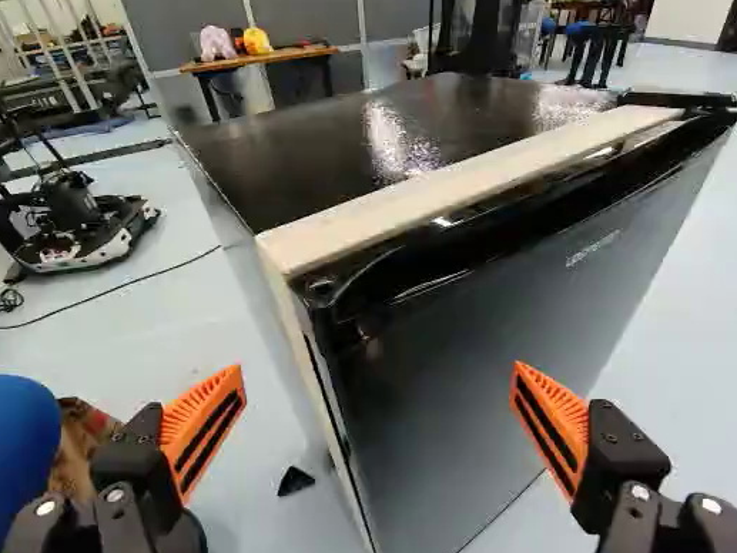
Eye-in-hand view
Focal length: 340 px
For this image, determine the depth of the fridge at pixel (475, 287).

approximately 0.21 meters

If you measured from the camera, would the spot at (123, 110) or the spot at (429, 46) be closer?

the spot at (429, 46)

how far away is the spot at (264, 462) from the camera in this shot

approximately 0.85 meters

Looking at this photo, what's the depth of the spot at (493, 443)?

approximately 0.40 meters

